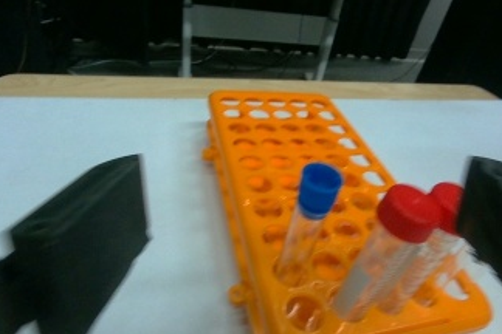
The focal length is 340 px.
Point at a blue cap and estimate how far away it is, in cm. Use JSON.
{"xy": [321, 184], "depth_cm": 13.4}
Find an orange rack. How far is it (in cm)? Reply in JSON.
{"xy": [278, 130], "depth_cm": 28.3}
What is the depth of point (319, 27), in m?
1.82
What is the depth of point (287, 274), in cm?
16.3
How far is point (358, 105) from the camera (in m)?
0.46
